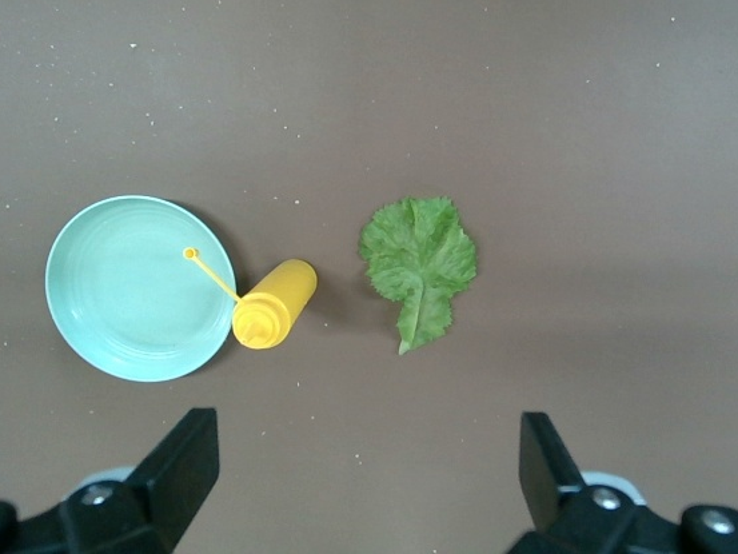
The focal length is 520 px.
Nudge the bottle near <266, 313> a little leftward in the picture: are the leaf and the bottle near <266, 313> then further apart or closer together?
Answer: Further apart
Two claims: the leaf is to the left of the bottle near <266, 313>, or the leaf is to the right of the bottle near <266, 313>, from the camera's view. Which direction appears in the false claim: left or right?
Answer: Left
